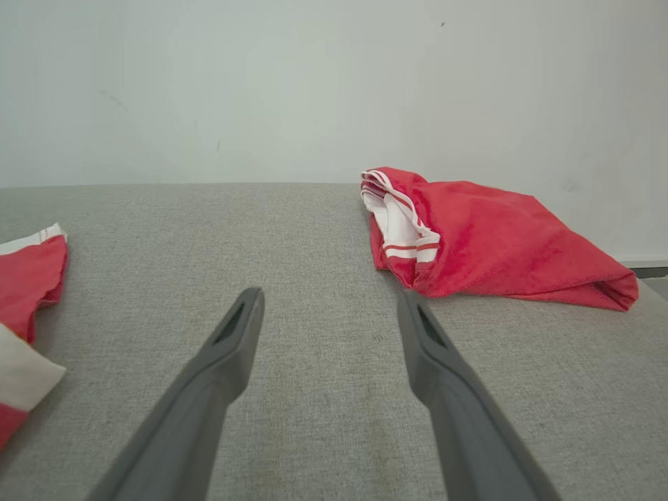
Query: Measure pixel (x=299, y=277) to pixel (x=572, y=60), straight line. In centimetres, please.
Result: 66.4 cm
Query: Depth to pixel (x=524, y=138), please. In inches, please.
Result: 26.0 in
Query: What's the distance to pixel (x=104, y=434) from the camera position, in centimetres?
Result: 15.8 cm
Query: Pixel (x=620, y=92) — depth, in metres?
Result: 0.629 m
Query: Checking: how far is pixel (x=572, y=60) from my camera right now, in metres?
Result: 0.592 m
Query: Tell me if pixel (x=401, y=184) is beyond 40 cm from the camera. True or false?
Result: False
